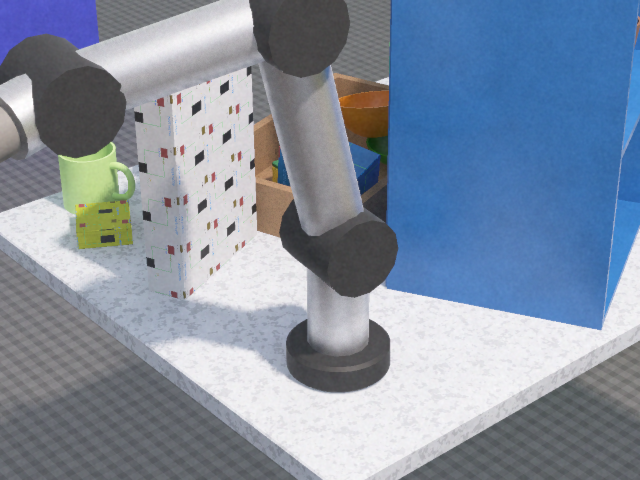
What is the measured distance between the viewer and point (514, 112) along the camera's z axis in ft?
5.114

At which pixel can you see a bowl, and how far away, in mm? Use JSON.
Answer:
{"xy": [366, 117], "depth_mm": 1989}

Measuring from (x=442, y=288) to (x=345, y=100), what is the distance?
47.4 centimetres

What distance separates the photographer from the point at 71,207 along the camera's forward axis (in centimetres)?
191.6

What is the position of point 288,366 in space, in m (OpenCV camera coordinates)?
(-0.036, 0.146, 1.575)

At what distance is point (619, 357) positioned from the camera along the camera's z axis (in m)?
3.003

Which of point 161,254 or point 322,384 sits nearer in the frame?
point 322,384

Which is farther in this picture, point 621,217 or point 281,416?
point 621,217

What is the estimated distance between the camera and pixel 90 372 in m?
2.970

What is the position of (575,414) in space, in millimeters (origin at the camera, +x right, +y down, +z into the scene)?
(529, 361, 2825)

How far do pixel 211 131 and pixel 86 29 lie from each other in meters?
2.700

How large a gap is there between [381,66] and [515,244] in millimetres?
2884

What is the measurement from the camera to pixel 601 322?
5.401 ft

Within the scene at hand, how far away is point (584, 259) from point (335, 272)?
0.334 m

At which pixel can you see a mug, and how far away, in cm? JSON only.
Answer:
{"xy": [93, 178], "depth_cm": 188.8}

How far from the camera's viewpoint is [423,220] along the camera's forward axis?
1.671m

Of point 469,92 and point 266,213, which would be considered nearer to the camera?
point 469,92

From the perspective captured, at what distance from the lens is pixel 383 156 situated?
1998 mm

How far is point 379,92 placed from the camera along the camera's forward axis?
209.3 cm
